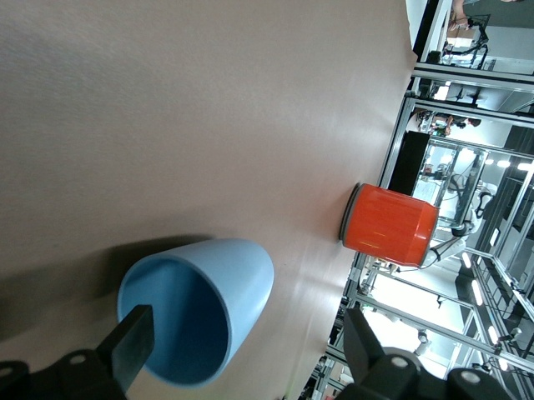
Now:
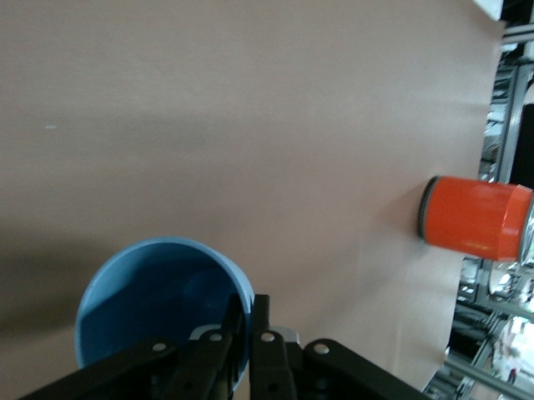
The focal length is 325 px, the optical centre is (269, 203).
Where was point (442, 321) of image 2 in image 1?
[332, 315]
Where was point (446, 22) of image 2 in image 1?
[394, 41]
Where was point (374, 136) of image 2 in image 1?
[337, 135]
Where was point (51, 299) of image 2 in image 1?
out of view
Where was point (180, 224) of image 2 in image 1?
[175, 213]
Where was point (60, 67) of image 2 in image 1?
out of view
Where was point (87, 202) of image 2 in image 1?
[62, 164]
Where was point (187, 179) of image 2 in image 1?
[194, 151]
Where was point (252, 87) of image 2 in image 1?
[275, 48]
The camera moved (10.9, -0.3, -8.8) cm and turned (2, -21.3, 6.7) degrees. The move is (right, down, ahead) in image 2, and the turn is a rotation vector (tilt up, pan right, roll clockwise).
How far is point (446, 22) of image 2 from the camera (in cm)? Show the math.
Same point in image 1: (394, 41)
Lens distortion: small
With the camera's turn undone = (394, 41) rotated by (-2, 21.3, -6.7) degrees = (533, -6)
Shift in x = 533 - 446 = 87 px
Pixels from centre = 533 - 269 = 264 px
Depth = (focal length × move right - pixels from centre × move ahead) / shift = (325 × 10.9 - 264 × (-8.8)) / 87 = (3542.5 - (-2323.2)) / 87 = 5865.7 / 87 = 67.4 cm
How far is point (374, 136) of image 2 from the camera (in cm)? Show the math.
Same point in image 1: (337, 135)
Lens distortion: small
With the camera's turn undone = (337, 135) rotated by (-2, 21.3, -6.7) degrees = (470, 120)
Shift in x = 470 - 374 = 96 px
Pixels from centre = 470 - 269 = 201 px
Depth = (focal length × move right - pixels from centre × move ahead) / shift = (325 × 10.9 - 201 × (-8.8)) / 96 = (3542.5 - (-1768.8)) / 96 = 5311.3 / 96 = 55.3 cm
